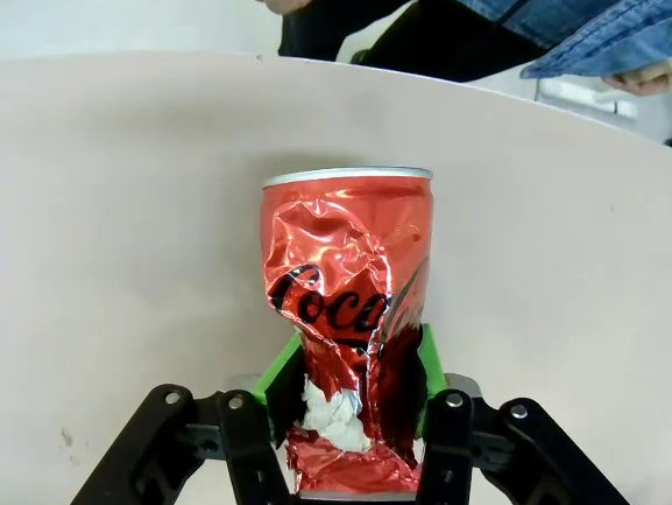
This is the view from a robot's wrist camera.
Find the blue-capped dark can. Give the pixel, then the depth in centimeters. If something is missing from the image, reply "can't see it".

can't see it

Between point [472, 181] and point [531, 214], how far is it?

3.7 centimeters.

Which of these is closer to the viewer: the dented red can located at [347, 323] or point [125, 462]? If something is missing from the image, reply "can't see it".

Point [125, 462].

